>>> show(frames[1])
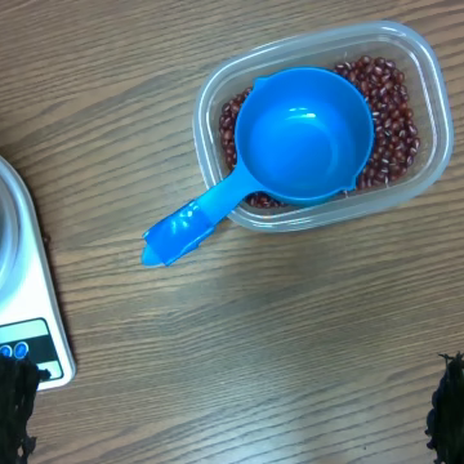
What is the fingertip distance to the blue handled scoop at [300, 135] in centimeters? That's about 24.2cm.
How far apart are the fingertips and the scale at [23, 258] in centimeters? It measures 28.8cm.
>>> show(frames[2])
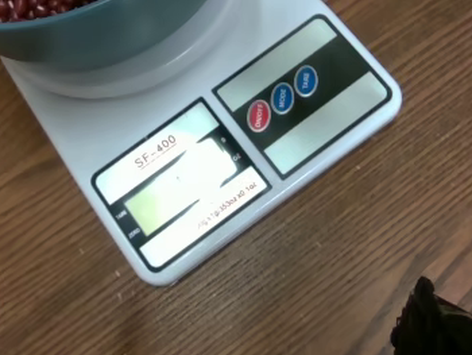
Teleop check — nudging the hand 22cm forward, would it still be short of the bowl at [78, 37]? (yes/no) no
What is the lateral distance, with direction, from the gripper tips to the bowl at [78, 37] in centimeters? It's 4.2cm to the left.
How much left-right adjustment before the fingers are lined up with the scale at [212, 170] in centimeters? Roughly 0.6cm to the right for the scale at [212, 170].
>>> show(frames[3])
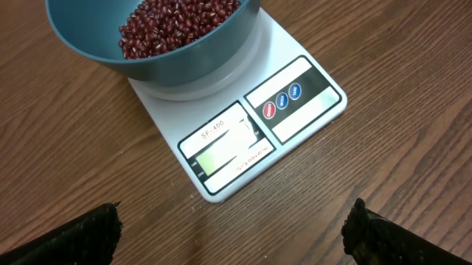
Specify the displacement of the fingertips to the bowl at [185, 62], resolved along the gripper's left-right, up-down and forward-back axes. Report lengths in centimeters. 3.2cm to the left, 4.6cm up and 8.7cm forward.
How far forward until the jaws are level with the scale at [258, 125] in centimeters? It's 11.8cm.
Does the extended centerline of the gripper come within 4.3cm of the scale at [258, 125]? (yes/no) yes
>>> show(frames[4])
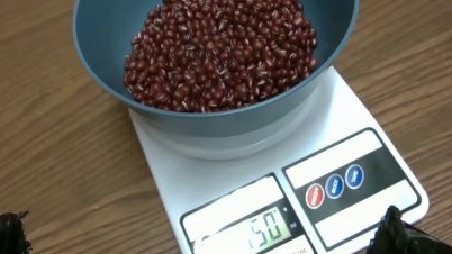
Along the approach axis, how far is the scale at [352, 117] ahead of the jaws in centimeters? Still 14.9cm.
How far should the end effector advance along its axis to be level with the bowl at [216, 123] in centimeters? I'd say 9.3cm.
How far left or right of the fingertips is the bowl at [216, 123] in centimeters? Estimate: 0.6cm to the right.
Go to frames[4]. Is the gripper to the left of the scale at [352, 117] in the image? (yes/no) yes
